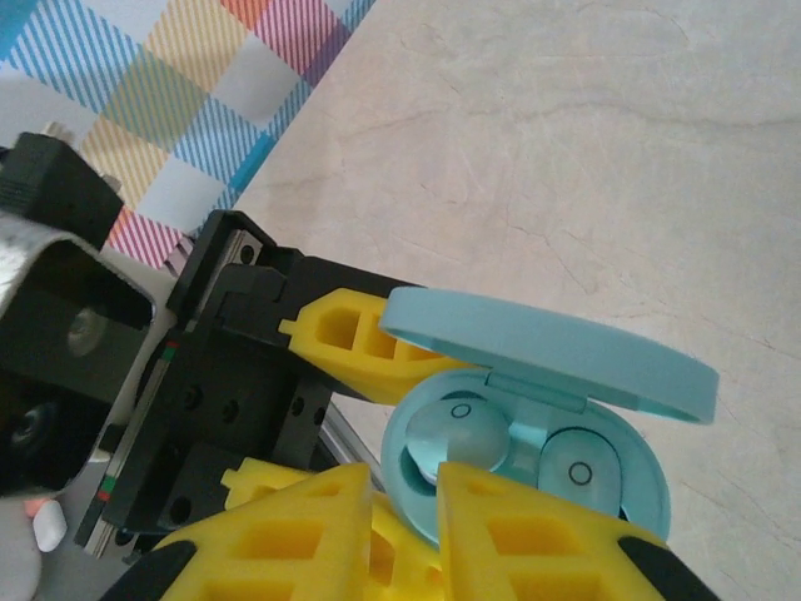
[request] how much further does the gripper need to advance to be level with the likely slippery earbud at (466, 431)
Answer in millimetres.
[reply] 11 millimetres.
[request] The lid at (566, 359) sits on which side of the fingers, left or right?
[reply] Right.
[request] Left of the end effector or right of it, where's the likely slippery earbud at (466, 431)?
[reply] Right.
